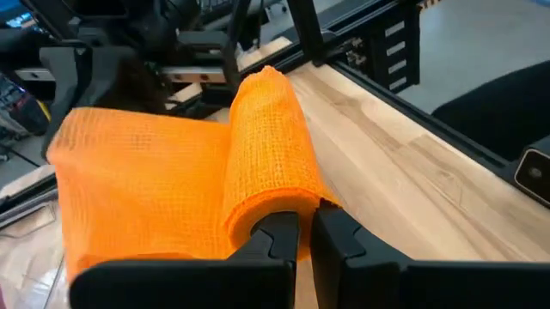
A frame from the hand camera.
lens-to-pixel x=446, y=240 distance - 24.3 cm
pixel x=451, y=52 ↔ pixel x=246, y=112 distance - 203.3 cm
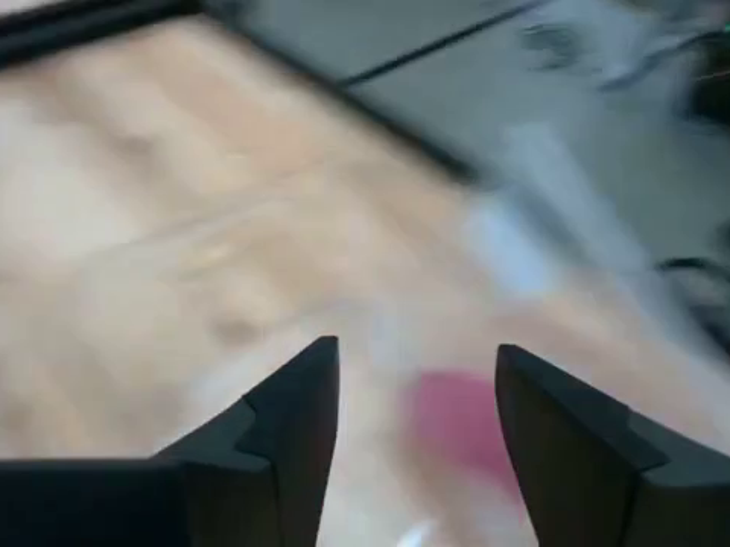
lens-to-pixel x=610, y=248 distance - 36.8 cm
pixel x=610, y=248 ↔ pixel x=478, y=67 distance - 218.9 cm
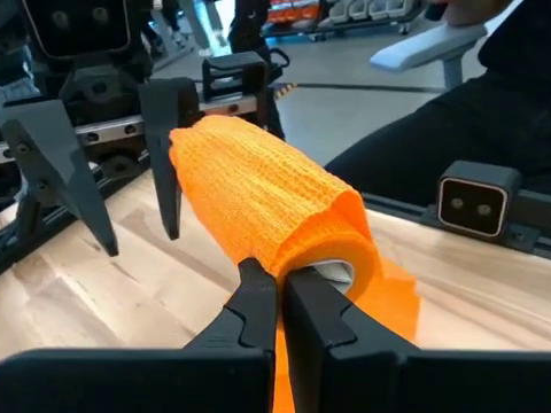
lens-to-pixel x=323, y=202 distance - 10.3 cm
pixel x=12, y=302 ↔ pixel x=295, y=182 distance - 40.9 cm
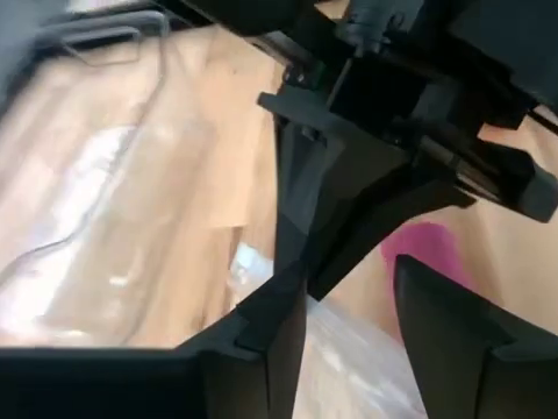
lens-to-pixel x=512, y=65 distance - 8.3 cm
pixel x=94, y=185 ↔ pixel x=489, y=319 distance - 38.8 cm
